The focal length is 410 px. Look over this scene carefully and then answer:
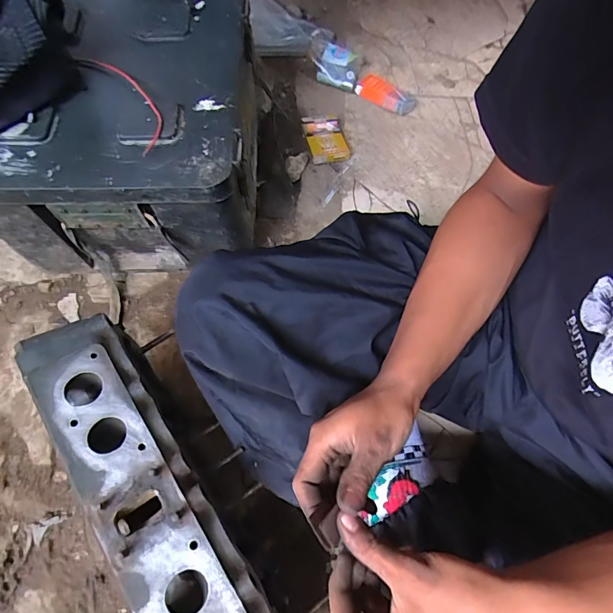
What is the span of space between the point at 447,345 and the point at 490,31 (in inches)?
32.61

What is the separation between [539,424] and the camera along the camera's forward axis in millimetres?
409

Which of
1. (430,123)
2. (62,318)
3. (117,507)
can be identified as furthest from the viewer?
(430,123)

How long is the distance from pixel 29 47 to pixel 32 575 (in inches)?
24.05

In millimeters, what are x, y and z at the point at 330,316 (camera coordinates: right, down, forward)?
(24, 10, 407)

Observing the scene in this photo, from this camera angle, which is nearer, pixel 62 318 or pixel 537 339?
pixel 537 339

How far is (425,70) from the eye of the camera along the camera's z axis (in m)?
0.840

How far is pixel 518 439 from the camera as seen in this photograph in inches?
17.16

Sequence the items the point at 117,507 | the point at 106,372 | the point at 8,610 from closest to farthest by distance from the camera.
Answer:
the point at 117,507 → the point at 106,372 → the point at 8,610

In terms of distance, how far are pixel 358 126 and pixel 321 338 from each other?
1.774ft

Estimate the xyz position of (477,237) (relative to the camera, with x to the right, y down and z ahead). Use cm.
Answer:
(16.9, -6.8, 40.3)

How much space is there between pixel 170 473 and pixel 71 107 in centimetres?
45.3

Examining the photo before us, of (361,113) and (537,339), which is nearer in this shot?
(537,339)

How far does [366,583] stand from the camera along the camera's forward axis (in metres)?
0.325

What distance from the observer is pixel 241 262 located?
1.315 ft

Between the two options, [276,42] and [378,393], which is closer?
[378,393]

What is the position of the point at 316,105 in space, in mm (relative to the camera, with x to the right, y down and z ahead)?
(19, -396, 805)

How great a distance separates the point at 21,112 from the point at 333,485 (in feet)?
1.763

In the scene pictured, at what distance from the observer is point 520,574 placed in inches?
11.00

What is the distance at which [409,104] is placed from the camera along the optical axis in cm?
77.4

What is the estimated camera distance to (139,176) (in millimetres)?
463

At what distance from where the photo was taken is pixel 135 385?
42.3 centimetres

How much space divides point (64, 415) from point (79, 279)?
0.348 metres
